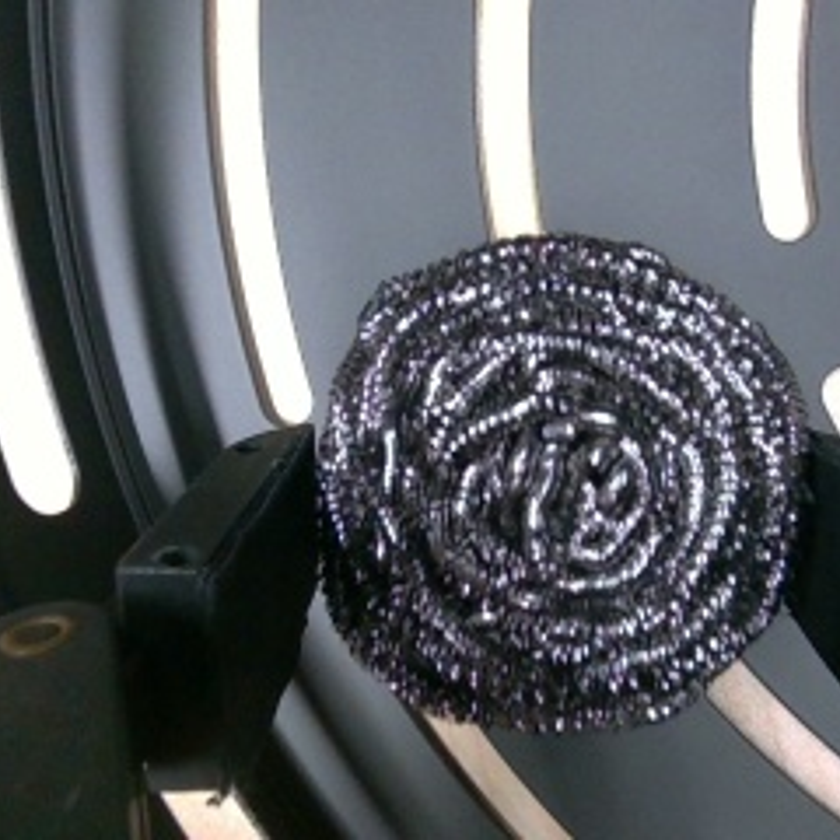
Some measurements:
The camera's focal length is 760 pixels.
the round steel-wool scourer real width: 1.9 in
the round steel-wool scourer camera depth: 2.9 in
